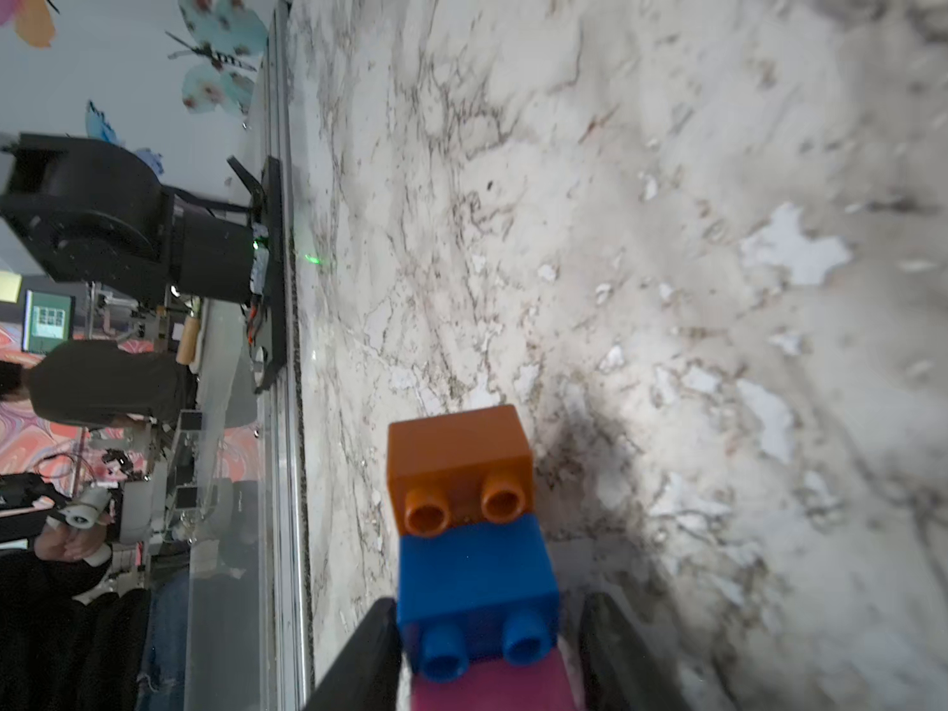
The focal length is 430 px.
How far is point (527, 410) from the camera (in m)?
0.12
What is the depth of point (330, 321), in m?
0.27
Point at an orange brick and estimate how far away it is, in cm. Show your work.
Pixel: (466, 476)
Edge pixels: (387, 483), (531, 460)
Span in the image = √((531 - 387)² + (483 - 460)²) = 146 px
True span ≈ 3.1 cm
Distance = focal length × true span / span in the image = 430 × 3.1 / 146 = 9.1 cm
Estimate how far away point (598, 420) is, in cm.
10.4
